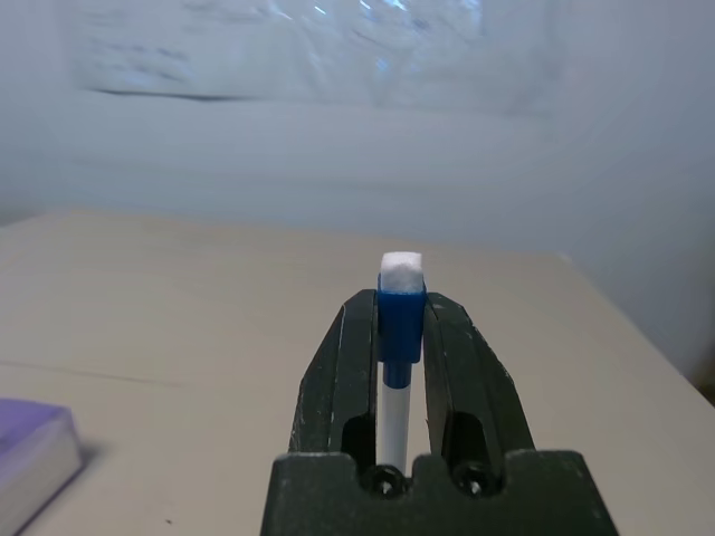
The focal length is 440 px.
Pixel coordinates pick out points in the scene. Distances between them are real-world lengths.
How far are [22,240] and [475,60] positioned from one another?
1.116m

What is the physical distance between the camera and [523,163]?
4.017 ft

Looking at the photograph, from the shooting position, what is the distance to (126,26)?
1203mm

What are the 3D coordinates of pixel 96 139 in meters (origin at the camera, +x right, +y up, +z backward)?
(-0.788, 0.398, -1.337)

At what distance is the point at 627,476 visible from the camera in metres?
0.382

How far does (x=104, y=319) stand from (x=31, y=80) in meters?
1.147

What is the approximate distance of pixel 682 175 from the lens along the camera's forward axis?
1189 millimetres

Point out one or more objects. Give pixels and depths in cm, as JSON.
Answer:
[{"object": "blue cap", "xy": [399, 324], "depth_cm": 12.4}]

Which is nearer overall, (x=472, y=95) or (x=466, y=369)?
(x=466, y=369)

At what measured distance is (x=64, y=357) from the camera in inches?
19.11

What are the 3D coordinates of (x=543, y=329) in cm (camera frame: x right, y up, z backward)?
(27.3, -8.9, -62.6)

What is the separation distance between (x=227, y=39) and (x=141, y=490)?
3.868ft

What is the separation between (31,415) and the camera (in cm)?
29.8

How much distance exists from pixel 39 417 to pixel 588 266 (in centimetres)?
138.2

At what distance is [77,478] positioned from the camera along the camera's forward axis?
1.119 ft

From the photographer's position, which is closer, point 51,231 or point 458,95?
point 51,231

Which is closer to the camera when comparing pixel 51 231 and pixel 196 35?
pixel 51 231

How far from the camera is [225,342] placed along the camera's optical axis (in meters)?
0.540
